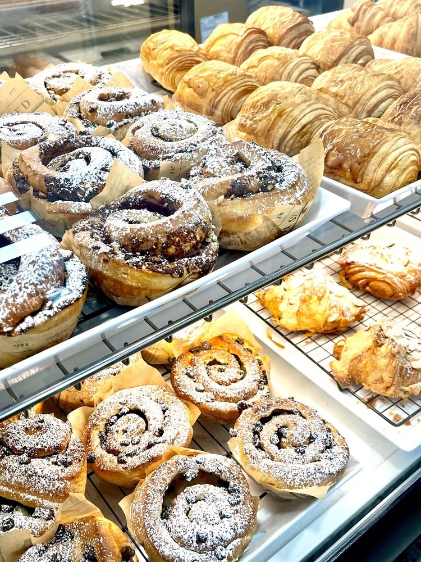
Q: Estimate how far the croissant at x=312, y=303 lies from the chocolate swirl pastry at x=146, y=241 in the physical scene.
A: 11.9 in
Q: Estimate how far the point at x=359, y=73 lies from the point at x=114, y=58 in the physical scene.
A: 10.6 in
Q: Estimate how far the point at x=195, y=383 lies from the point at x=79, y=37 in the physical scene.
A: 14.6 in
